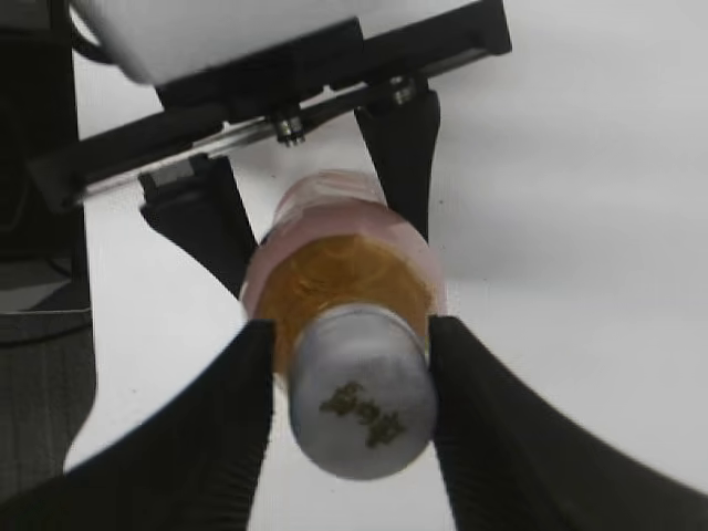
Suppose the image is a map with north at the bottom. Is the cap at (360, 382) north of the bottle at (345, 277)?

yes

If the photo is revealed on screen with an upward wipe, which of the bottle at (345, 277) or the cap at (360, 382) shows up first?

the cap

